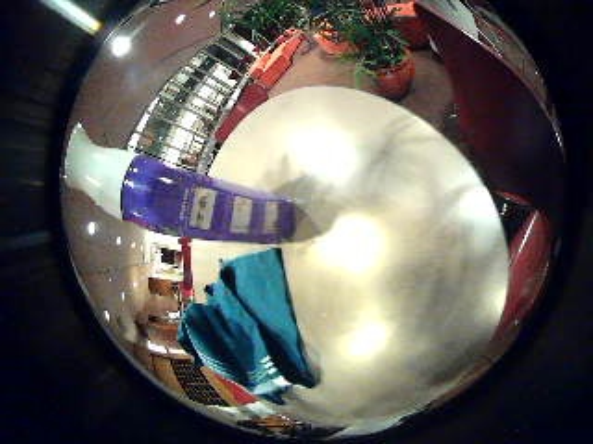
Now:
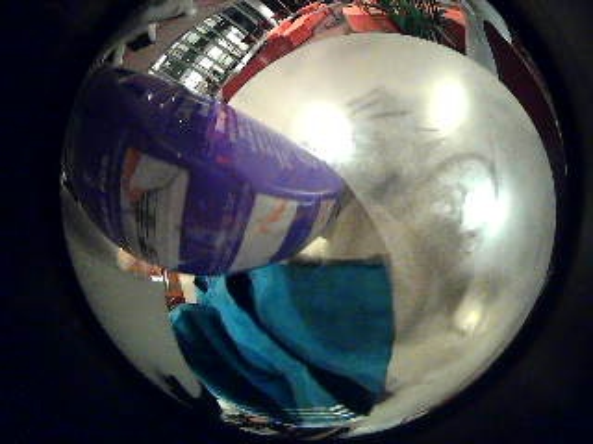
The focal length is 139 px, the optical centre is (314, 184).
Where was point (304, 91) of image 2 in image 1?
[255, 151]
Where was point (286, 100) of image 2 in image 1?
[248, 158]
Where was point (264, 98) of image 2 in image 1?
[238, 154]
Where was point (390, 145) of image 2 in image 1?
[281, 186]
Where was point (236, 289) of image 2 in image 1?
[226, 278]
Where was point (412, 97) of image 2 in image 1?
[295, 151]
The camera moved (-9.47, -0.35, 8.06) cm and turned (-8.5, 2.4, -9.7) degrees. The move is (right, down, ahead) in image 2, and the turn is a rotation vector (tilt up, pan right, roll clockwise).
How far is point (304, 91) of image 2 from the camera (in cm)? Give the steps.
Same point in image 1: (255, 151)
Lens distortion: too large to triangulate
Estimated depth ≈ 15.0 cm
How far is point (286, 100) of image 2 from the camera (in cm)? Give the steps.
Same point in image 1: (248, 158)
Lens distortion: too large to triangulate
Estimated depth ≈ 16.6 cm
